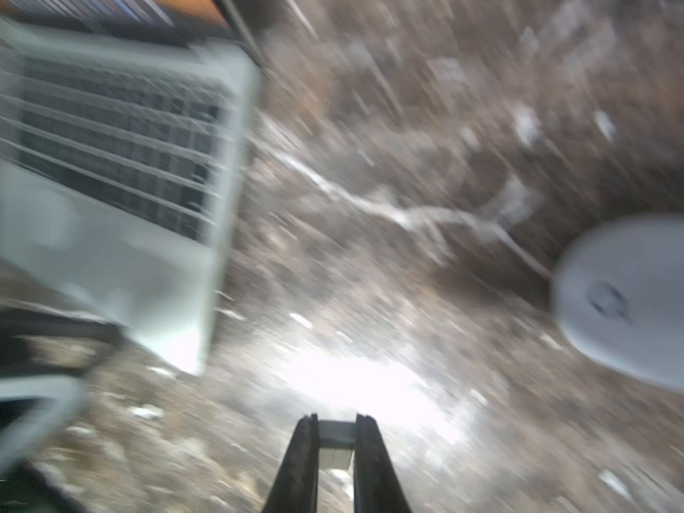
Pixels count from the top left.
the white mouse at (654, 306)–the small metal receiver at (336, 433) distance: 13.7 cm.
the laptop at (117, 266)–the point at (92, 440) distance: 18.3 cm.
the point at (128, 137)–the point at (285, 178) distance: 14.3 cm.
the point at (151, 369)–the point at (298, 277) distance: 16.9 cm.
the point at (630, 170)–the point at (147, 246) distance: 30.2 cm.
